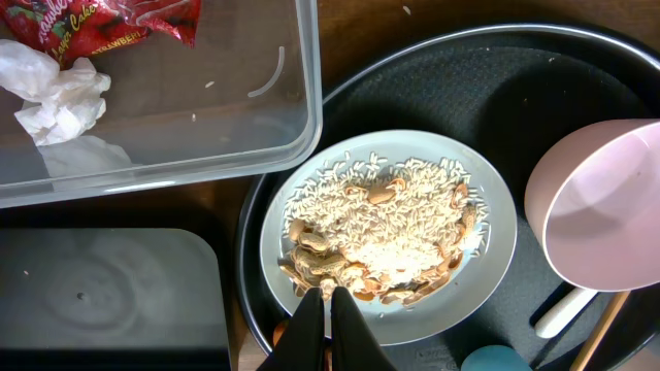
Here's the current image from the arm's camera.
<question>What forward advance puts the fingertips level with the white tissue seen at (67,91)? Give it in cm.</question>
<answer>roughly 13.2 centimeters</answer>
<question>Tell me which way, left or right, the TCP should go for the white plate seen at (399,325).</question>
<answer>right</answer>
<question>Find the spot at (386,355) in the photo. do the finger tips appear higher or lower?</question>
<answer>higher</answer>
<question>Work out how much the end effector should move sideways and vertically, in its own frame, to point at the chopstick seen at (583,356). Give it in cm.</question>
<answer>right by 22.5 centimeters; down by 19.3 centimeters</answer>
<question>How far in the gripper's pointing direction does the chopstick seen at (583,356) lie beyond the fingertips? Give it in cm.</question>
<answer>roughly 12.8 centimeters</answer>
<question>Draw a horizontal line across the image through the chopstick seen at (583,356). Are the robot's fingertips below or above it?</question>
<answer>above</answer>
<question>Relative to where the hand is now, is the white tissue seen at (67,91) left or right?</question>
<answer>left</answer>
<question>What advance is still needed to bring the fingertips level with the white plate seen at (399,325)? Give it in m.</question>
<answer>roughly 0.135 meters</answer>
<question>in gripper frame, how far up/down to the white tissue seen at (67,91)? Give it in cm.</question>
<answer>up by 3.6 centimeters</answer>
